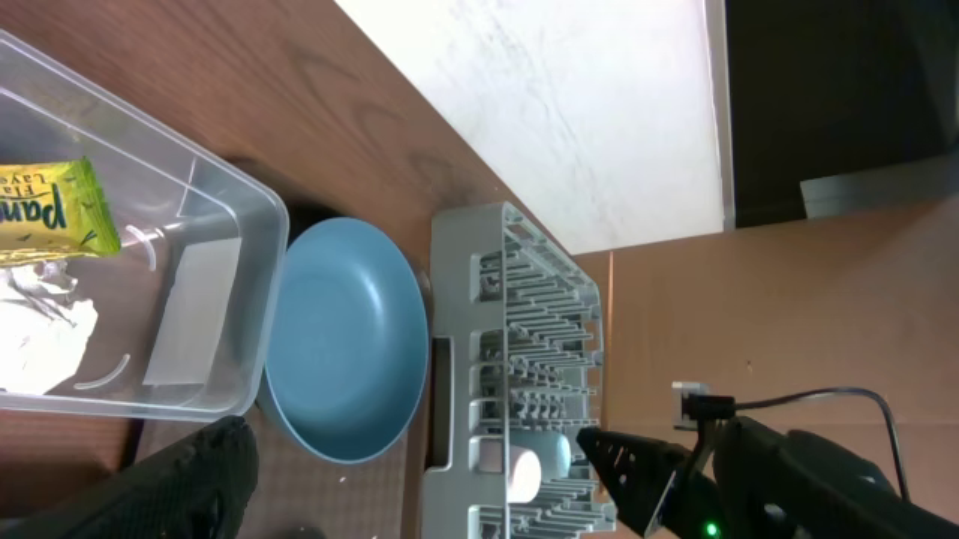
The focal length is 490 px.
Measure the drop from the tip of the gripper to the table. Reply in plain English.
The tool tip's height over the table is 278 mm.
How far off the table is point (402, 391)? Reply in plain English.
Relative to the table, the height of point (402, 391) is 37 mm.
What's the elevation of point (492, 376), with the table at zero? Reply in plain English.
Relative to the table, the height of point (492, 376) is 81 mm.
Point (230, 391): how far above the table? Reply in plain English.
Point (230, 391) is 87 mm above the table.
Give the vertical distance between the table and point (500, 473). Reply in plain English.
Point (500, 473) is 88 mm above the table.
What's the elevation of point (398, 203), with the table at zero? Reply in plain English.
Point (398, 203) is 0 mm above the table.
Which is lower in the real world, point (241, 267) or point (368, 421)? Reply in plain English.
Of point (241, 267) and point (368, 421), point (368, 421) is lower.
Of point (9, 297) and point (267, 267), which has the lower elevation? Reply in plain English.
The one that's lower is point (9, 297).
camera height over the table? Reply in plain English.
The lens's height over the table is 325 mm.
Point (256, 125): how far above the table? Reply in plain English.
Point (256, 125) is 0 mm above the table.
